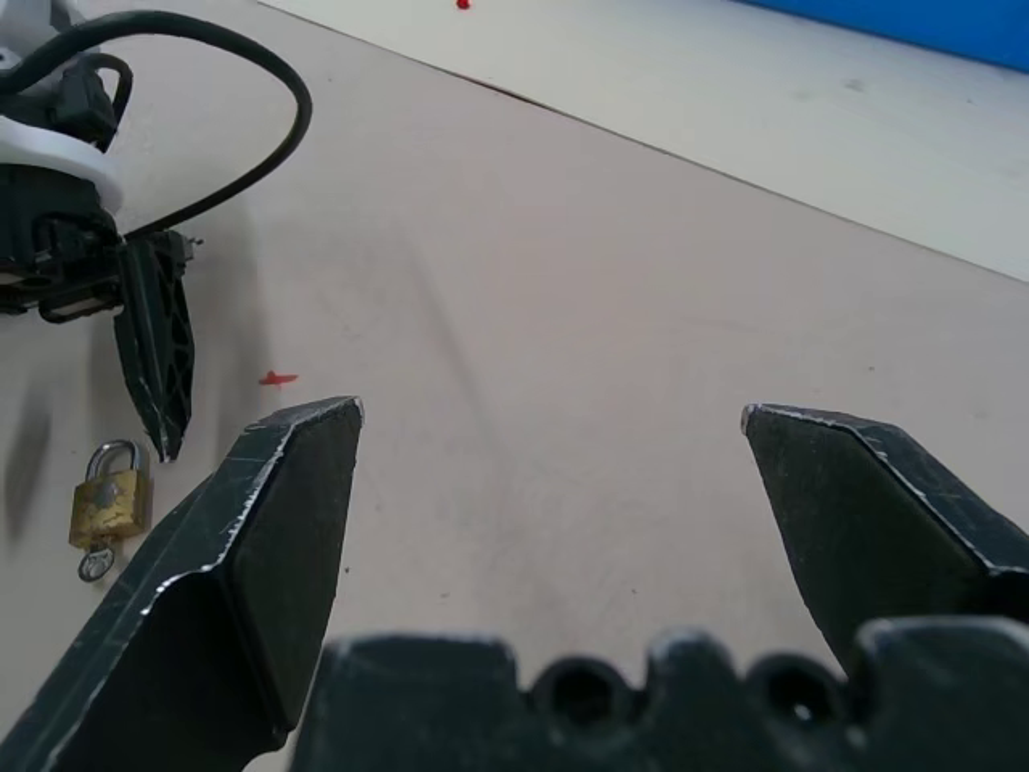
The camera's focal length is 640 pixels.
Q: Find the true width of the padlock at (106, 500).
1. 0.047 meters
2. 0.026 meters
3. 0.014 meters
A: 2.
